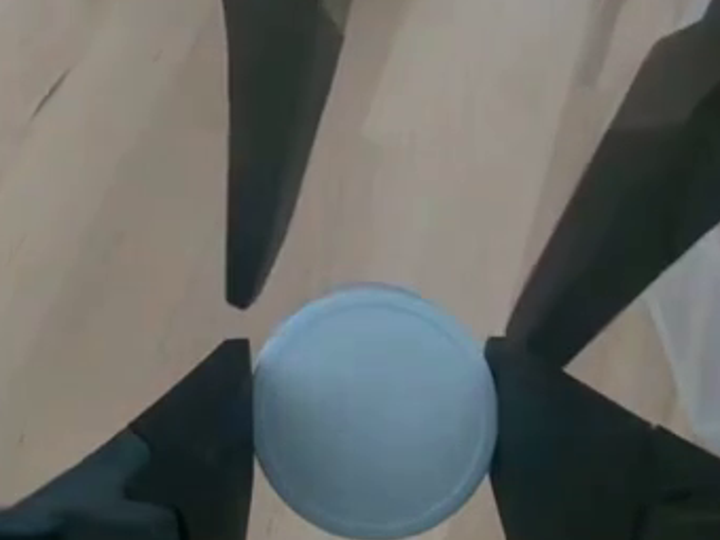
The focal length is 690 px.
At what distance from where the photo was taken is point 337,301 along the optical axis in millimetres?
110

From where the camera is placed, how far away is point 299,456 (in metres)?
0.10

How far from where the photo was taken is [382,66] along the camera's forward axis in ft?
1.19

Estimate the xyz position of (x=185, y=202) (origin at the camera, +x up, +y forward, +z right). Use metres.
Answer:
(0.031, 0.314, -0.081)

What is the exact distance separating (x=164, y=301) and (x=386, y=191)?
11.8 centimetres

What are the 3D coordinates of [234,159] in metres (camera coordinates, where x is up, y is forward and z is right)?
(0.018, 0.116, -0.021)

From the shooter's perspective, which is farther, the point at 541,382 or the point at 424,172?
the point at 424,172

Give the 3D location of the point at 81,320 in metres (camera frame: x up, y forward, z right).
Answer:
(-0.022, 0.285, -0.119)

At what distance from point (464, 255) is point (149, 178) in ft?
0.50

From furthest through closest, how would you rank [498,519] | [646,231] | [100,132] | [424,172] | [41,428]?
[424,172] > [100,132] > [41,428] > [646,231] > [498,519]

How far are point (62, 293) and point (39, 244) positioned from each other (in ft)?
0.08

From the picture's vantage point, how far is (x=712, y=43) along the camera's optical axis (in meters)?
0.10

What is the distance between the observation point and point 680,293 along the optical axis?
1.115ft

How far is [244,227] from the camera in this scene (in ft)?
0.39

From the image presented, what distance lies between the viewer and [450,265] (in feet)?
1.08

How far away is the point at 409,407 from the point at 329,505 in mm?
19

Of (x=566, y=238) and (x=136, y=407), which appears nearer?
(x=566, y=238)

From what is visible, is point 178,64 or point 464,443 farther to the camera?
point 178,64

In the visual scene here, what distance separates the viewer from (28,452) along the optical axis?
0.863ft

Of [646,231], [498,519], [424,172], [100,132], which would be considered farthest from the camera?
[424,172]

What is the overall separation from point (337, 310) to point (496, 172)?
26.0 centimetres

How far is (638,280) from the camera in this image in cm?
11.5
